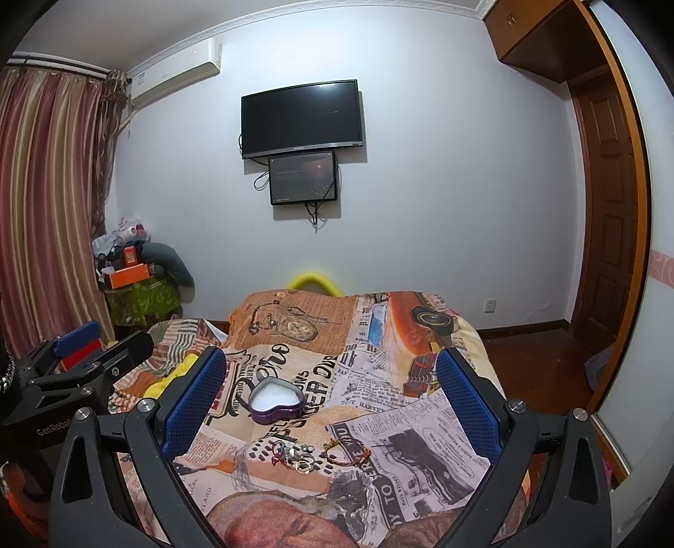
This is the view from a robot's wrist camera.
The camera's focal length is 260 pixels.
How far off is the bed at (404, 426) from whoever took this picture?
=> 0.38 metres or so.
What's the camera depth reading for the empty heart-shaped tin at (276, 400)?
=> Roughly 0.43 metres from the viewpoint.
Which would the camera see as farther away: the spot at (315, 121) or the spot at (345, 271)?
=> That's the spot at (345, 271).
